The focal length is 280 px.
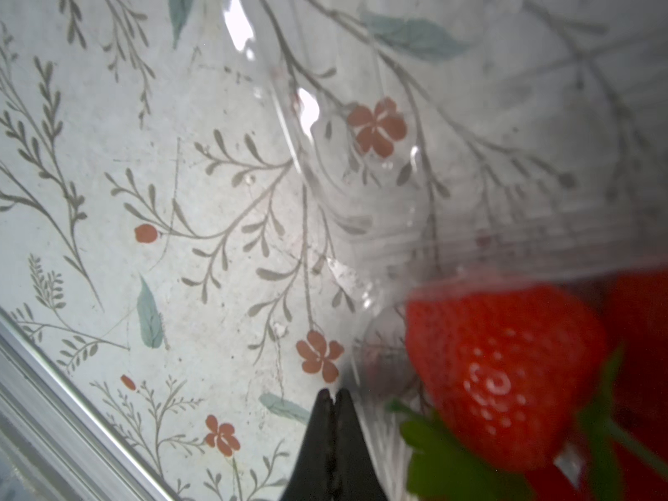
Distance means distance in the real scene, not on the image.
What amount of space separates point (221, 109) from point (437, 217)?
7.3 centimetres

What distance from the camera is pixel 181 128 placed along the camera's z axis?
0.305 feet

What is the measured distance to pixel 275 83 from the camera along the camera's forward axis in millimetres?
82

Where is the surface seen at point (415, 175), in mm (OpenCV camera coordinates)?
(23, -20, 79)

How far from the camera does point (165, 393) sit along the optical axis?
0.413 ft

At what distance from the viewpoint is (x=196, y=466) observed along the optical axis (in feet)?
0.436

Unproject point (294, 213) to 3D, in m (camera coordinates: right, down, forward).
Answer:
(-0.013, -0.011, 0.091)

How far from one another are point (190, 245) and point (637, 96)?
0.436 feet

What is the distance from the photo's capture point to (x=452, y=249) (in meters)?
0.082

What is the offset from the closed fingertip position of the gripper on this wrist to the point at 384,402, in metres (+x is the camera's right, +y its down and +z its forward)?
(0.016, 0.001, 0.004)

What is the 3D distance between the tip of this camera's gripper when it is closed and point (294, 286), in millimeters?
41

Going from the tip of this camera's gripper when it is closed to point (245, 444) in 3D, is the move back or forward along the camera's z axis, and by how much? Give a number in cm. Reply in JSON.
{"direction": "forward", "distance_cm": 2.5}

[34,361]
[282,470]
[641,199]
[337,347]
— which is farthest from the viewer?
[34,361]

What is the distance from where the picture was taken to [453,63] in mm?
70

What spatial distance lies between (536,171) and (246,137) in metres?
0.083

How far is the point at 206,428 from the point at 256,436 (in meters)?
0.024

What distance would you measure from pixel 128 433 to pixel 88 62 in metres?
0.150

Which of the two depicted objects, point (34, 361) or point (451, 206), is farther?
point (34, 361)

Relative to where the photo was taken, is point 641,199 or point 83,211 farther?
point 83,211

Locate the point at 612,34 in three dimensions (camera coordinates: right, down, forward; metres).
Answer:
(0.063, -0.045, 0.062)

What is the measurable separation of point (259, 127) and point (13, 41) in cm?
9.9

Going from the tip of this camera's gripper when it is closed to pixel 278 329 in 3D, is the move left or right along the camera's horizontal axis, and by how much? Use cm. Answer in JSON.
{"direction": "left", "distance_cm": 2.2}

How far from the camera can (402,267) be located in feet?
0.284

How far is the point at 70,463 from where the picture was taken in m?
0.160

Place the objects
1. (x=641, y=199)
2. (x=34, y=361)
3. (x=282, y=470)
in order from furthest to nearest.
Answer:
(x=34, y=361) → (x=282, y=470) → (x=641, y=199)

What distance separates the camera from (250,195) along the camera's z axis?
93 mm

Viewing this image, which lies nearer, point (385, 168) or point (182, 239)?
point (385, 168)
